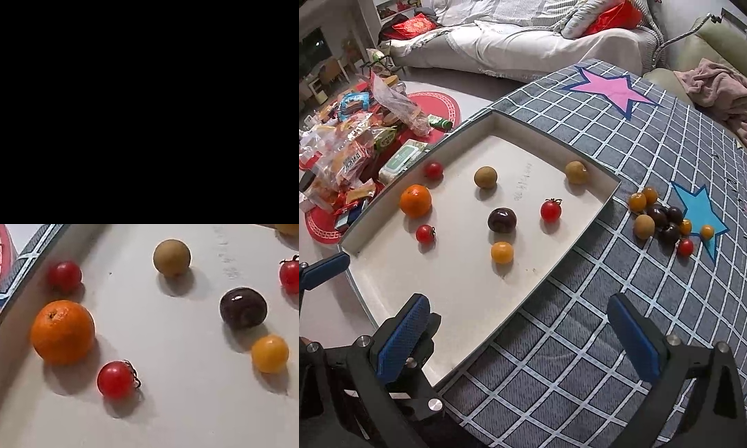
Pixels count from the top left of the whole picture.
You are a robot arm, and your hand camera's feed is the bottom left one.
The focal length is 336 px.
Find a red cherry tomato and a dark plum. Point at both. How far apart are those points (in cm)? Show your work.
Red cherry tomato: at (114, 379), depth ≈ 18.0 cm
Dark plum: at (244, 307), depth ≈ 18.7 cm
Gap in the image plane ≈ 8.4 cm
Depth gap = 18.7 - 18.0 = 0.7 cm
Distance = sqrt(gap in the image plane^2 + depth gap^2) = sqrt(8.4^2 + 0.7^2) = 8.4 cm
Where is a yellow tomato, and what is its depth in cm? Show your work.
Position in the image: (270, 354)
Edges: (263, 336), (277, 374)
Size in pixels = sqrt((277 - 263)^2 + (374 - 336)^2) = 40 px
Real size ≈ 2.3 cm
Distance = focal length * real size / size in pixels = 336 * 2.3 / 40 = 19.3 cm
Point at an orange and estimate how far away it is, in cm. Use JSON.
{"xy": [62, 330], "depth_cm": 18.4}
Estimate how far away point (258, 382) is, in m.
0.189
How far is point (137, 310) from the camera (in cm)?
21.8
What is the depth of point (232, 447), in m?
0.174
